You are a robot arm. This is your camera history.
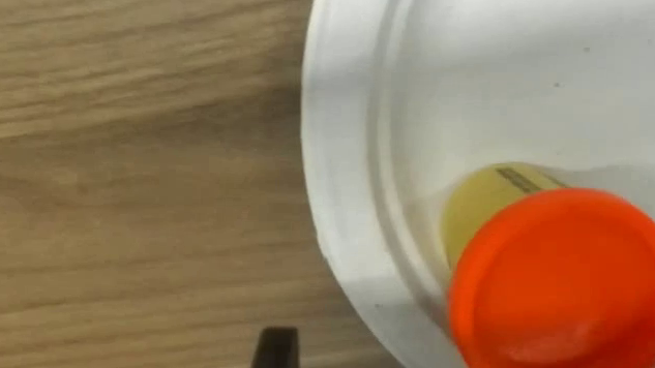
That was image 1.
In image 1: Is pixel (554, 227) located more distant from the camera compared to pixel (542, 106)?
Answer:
No
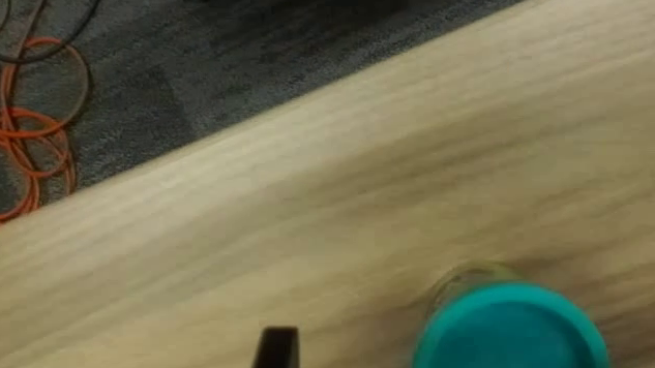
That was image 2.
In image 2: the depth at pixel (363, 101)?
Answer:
0.24m
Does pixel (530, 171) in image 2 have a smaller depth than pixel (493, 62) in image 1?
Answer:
No
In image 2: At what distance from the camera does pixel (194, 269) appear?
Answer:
0.25m
